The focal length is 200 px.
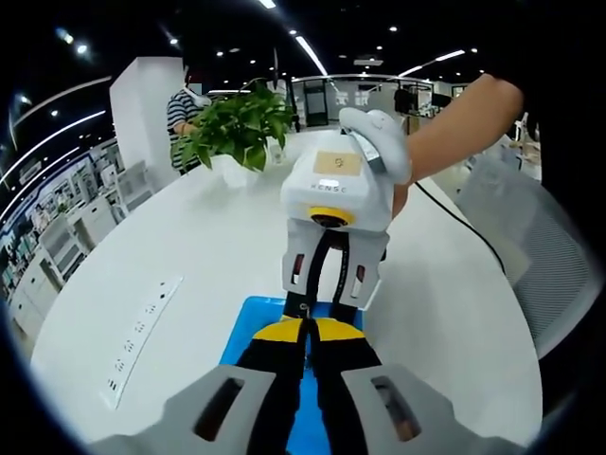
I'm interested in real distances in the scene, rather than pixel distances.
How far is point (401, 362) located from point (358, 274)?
0.12m

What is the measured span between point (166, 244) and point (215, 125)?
0.35 meters

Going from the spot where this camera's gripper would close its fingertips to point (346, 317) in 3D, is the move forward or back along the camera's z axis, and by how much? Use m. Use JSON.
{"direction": "forward", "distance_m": 0.033}

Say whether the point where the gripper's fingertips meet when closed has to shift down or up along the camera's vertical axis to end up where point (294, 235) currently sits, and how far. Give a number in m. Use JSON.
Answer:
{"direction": "up", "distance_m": 0.052}

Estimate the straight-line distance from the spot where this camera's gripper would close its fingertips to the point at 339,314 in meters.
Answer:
0.04

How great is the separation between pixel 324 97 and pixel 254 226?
19.640ft

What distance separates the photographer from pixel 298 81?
15.573 ft

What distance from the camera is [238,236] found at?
0.40m

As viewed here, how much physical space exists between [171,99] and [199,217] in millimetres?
1142

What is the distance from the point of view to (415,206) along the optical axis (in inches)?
16.52

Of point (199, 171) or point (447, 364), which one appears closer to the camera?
point (447, 364)

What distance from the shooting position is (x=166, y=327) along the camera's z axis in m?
0.22

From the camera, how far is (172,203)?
24.48 inches

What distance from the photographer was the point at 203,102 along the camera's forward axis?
1.05m

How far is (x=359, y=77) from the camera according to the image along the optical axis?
440.2 centimetres

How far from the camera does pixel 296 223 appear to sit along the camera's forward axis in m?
0.17

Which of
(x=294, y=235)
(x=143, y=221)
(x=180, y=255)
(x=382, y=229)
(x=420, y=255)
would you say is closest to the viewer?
(x=382, y=229)

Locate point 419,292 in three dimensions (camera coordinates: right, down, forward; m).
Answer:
(0.155, 0.089, 0.235)

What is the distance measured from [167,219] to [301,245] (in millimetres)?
559

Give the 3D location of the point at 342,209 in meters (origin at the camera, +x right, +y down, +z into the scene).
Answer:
(0.019, -0.010, 0.105)

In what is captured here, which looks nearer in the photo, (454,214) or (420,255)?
(420,255)

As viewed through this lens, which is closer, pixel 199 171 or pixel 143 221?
pixel 143 221

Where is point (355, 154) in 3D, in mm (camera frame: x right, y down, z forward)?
(27, -41, 104)

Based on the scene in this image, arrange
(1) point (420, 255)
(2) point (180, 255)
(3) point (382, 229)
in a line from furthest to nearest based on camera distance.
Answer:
1. (2) point (180, 255)
2. (1) point (420, 255)
3. (3) point (382, 229)

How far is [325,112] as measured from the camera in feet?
17.19

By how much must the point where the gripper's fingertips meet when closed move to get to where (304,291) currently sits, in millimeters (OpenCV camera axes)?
(-6, -5, 46)
